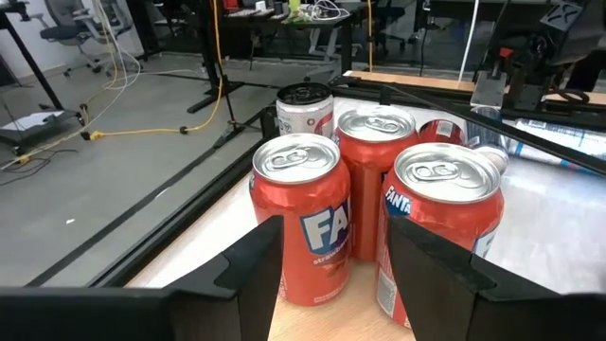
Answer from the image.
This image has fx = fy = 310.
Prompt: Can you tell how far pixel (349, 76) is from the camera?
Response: 73.9 cm

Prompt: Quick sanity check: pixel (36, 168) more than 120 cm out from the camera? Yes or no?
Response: yes

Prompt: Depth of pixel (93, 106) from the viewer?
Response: 310.1 cm

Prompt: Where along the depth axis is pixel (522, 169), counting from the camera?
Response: 42.4 cm

